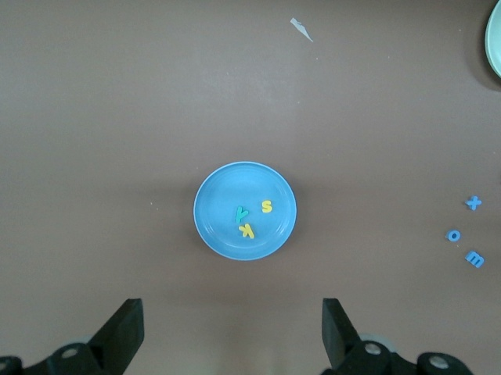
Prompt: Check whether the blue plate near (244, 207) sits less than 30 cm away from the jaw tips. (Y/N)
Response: N

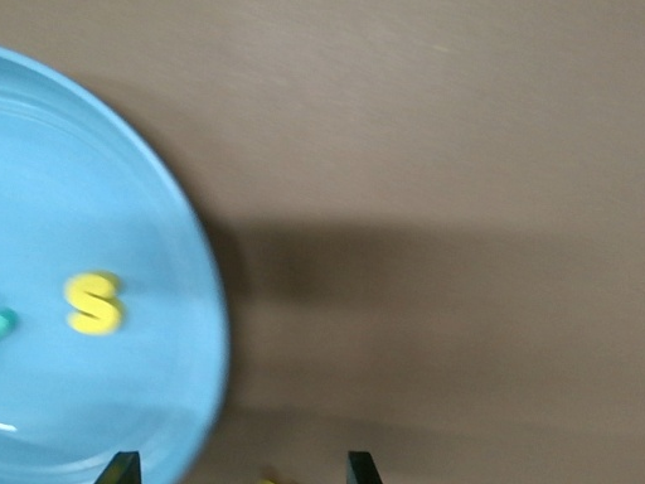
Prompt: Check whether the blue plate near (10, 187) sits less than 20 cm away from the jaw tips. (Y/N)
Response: Y

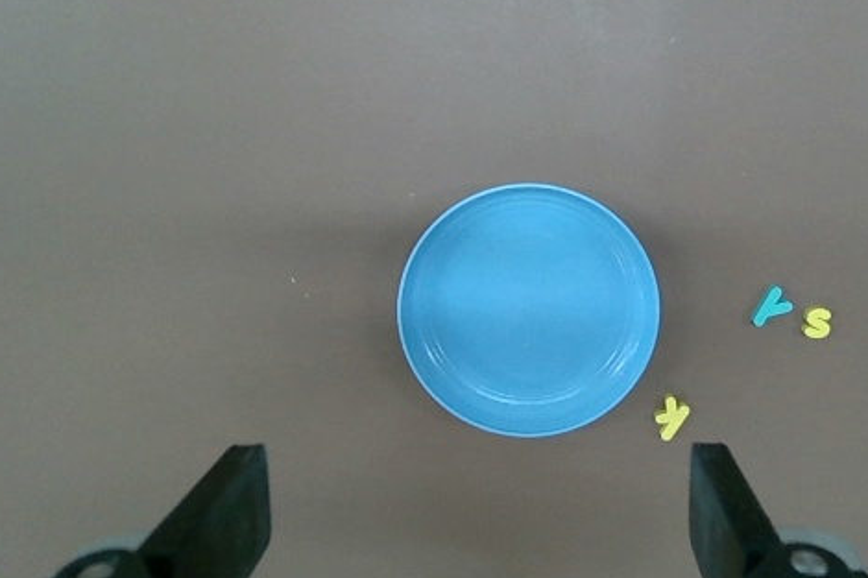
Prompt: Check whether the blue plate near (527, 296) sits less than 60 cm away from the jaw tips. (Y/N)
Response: Y

